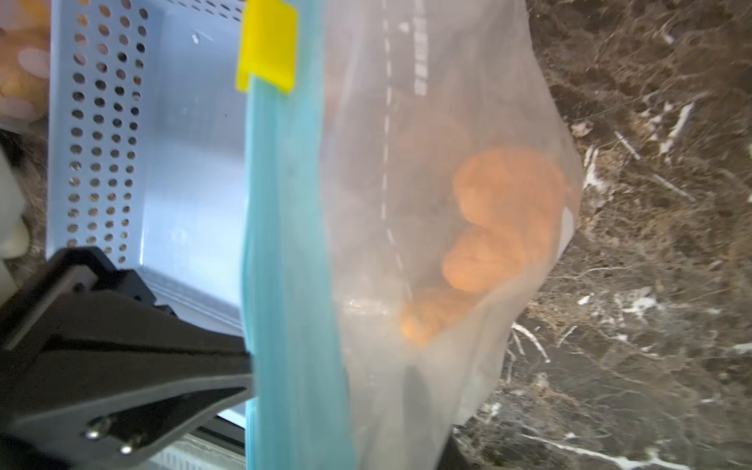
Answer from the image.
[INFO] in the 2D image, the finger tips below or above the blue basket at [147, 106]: below
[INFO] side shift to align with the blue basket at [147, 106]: 249 millimeters left
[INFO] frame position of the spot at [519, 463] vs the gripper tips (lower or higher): lower
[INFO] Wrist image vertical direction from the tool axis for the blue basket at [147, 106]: up
